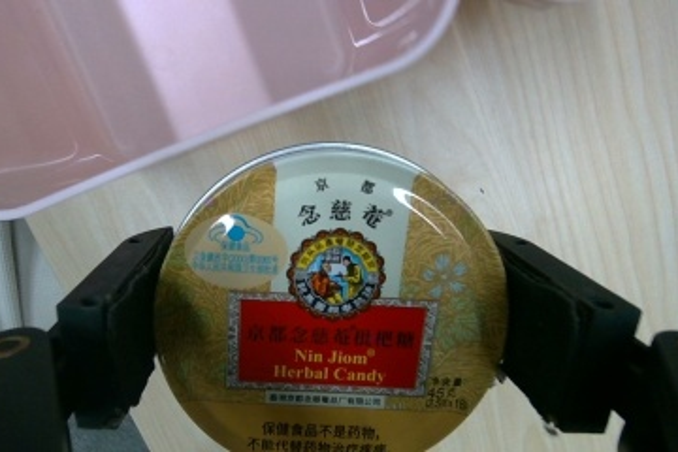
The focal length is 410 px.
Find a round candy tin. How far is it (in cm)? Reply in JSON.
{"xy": [330, 309], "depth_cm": 7.0}
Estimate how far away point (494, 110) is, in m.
0.235
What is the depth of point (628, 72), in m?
0.232
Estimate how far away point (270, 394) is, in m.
0.074
